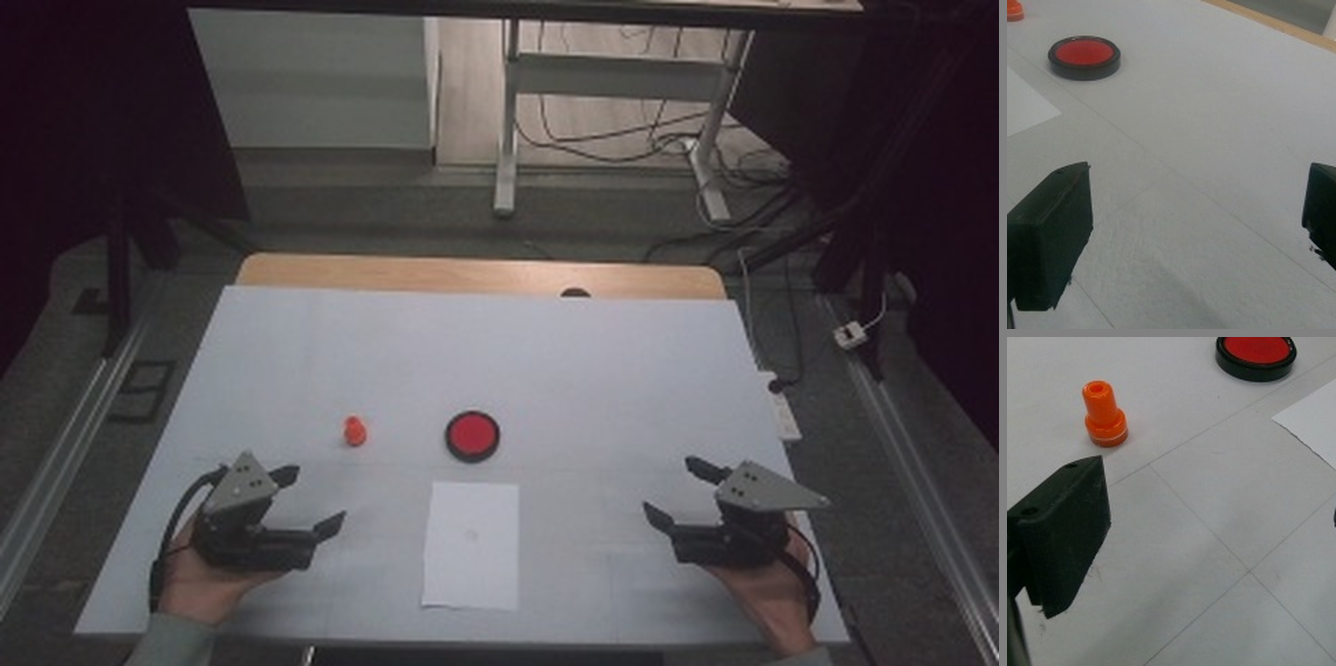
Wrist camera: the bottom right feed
1. From end to end, how long is the small orange stamp at pixel (1103, 414)? I need it in mm.
39 mm.
2. Can you estimate how wide the small orange stamp at pixel (1103, 414) actually is? I need it in mm.
23 mm.
3. Estimate how far from the lens the black case at pixel (1257, 352) is. I need it in mm.
245 mm.
4. Say the depth of the small orange stamp at pixel (1103, 414). I need it in mm.
182 mm.
